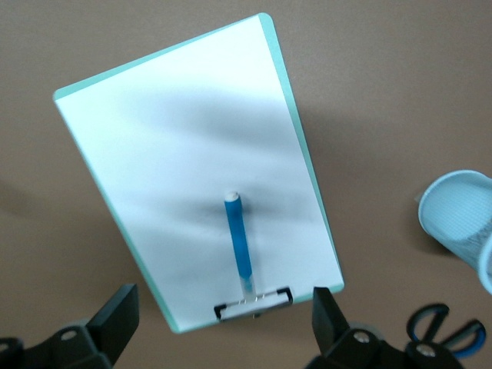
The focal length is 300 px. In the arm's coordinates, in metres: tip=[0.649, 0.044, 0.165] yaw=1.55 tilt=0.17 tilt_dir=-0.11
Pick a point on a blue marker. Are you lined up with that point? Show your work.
Blue marker: pixel (233, 200)
Where the gripper would land: (237, 201)
Gap right in the picture ≈ -0.005 m
Gap up in the picture ≈ 0.002 m
Picture right, in the arm's axes = (cos(yaw), sin(yaw)) = (cos(1.55), sin(1.55)) = (0.021, 1.000)
Picture up, in the arm's axes = (-sin(yaw), cos(yaw)) = (-1.000, 0.021)
Move = gap right × picture right + gap up × picture up = -0.005 × (0.021, 1.000) + 0.002 × (-1.000, 0.021) = (-0.002, -0.005) m
New position = tip + move = (0.649, 0.044) + (-0.002, -0.005) = (0.647, 0.039) m
Length of the move = √((-0.002)² + (-0.005)²) = 0.005 m
Lined up (within 0.02 m)? 0.005 < 0.02, so yes
